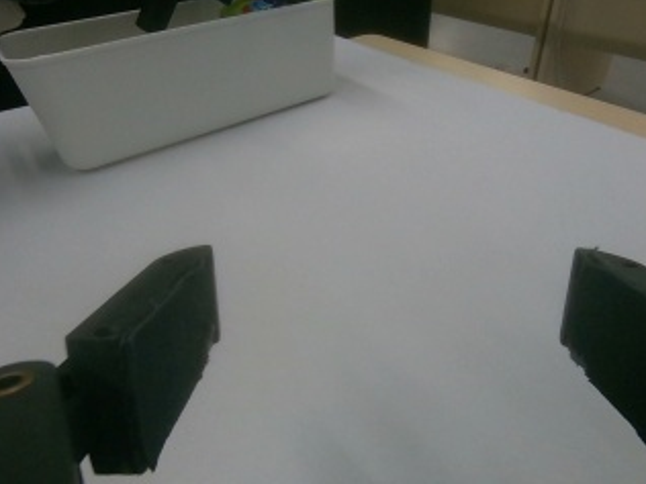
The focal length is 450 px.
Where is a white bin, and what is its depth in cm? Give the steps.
Pixel: (170, 80)
Edge pixels: (31, 106), (332, 21)
Size in the image = sqrt((332 - 31)^2 + (106 - 21)^2) = 313 px
True size ≈ 26.3 cm
Distance from the camera = focal length * true size / size in the image = 450 * 26.3 / 313 = 37.8 cm
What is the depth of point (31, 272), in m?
0.280
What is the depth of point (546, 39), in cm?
169.1
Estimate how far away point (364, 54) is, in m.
0.566
